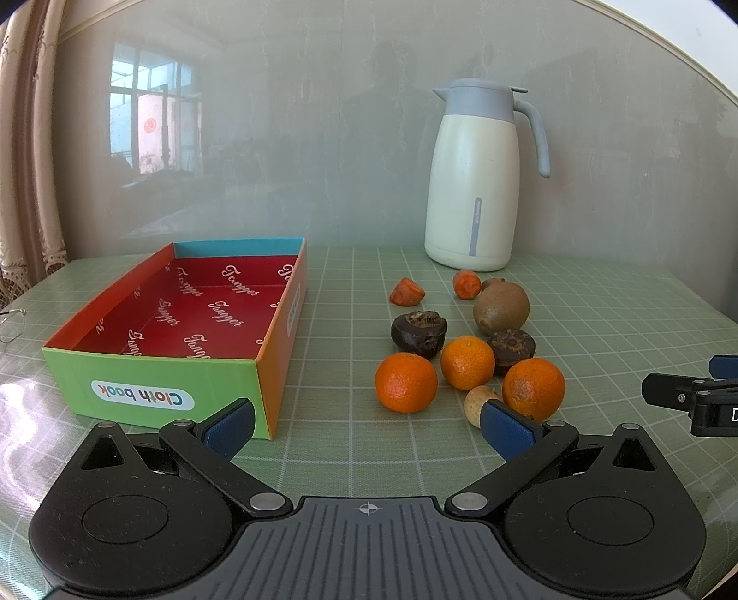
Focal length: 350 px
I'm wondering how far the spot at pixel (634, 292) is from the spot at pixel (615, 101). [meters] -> ~0.368 m
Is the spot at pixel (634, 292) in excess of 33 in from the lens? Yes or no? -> No
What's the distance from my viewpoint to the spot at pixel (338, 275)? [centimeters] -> ~41.8 cm
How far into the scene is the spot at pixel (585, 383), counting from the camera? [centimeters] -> ~23.7 cm
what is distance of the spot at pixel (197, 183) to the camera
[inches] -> ~19.6 in
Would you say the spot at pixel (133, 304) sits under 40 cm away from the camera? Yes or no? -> Yes
